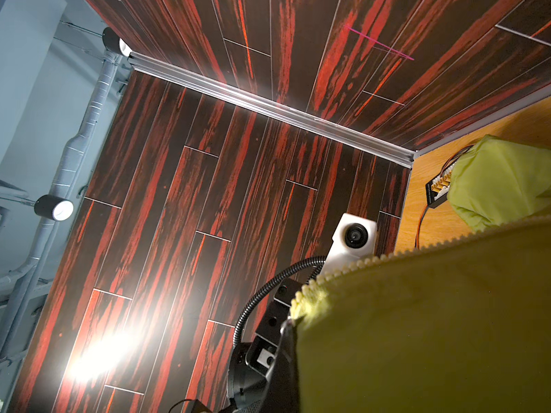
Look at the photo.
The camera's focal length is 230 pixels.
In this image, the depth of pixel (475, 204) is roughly 38.5 cm.
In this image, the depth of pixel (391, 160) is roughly 78.2 cm.
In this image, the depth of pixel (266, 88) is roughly 67.8 cm.
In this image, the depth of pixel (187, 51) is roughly 64.0 cm.
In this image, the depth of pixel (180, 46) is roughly 62.7 cm.
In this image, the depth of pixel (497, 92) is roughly 40.5 cm.
